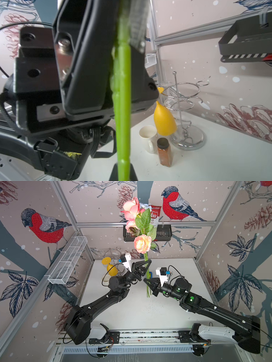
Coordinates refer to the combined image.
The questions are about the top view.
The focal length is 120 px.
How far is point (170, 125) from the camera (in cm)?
47.0
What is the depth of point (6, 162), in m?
0.284
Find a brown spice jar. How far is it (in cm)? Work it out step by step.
Position in the image: (164, 152)
Edge pixels: (162, 137), (166, 166)
Span in the image = sqrt((166 - 162)^2 + (166 - 137)^2) = 29 px
Actual span ≈ 11.2 cm
Distance from the camera = focal length * actual span / span in the image = 120 * 11.2 / 29 = 46.3 cm
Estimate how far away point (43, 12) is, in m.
0.508
